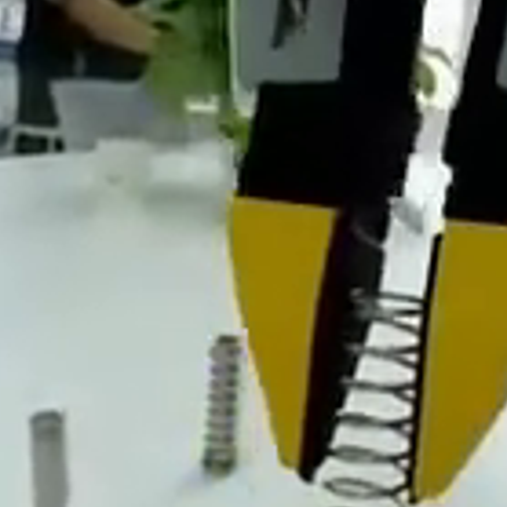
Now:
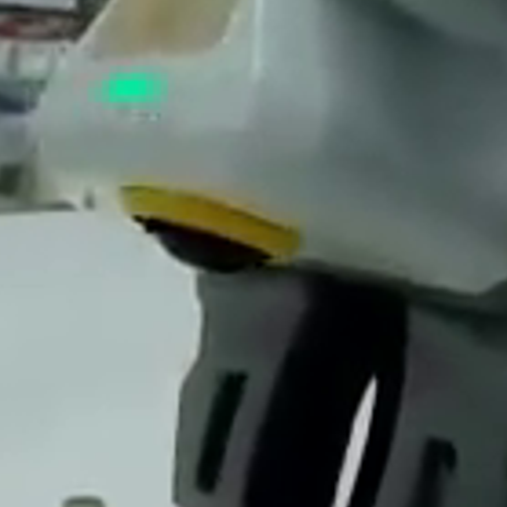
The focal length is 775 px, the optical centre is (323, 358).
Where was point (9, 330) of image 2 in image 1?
out of view
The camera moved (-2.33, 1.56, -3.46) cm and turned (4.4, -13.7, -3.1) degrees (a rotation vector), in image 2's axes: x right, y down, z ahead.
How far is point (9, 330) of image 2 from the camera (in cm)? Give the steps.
Match in image 1: out of view, so can't triangulate
Estimated depth: about 55.2 cm
